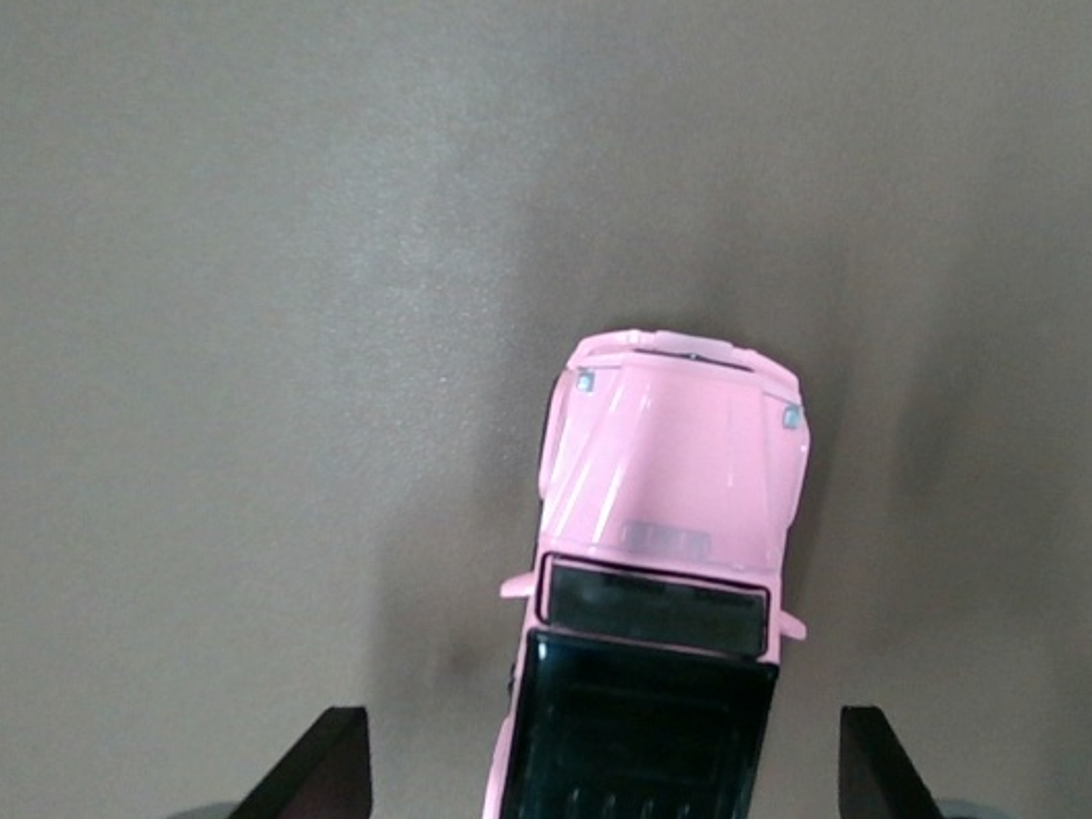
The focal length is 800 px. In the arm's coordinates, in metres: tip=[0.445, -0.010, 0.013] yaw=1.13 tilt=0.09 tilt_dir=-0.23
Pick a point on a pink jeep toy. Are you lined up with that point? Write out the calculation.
Pink jeep toy: pixel (655, 642)
Spot straight below the gripper: (606, 723)
Error right in the image ≈ 0.010 m
Error up in the image ≈ 0.030 m
Image right, in the arm's axes = (cos(yaw), sin(yaw)) = (cos(1.13), sin(1.13)) = (0.427, 0.904)
Image up, in the arm's axes = (-sin(yaw), cos(yaw)) = (-0.904, 0.427)
Move = error right · image right + error up · image up = 0.010 · (0.427, 0.904) + 0.030 · (-0.904, 0.427) = (-0.023, 0.022) m
New position = tip + move = (0.445, -0.010) + (-0.023, 0.022) = (0.422, 0.012) m
Distance to move = √((-0.023)² + 0.022²) = 0.032 m
Lined up (within 0.02 m)? 0.032 ≥ 0.02, so no
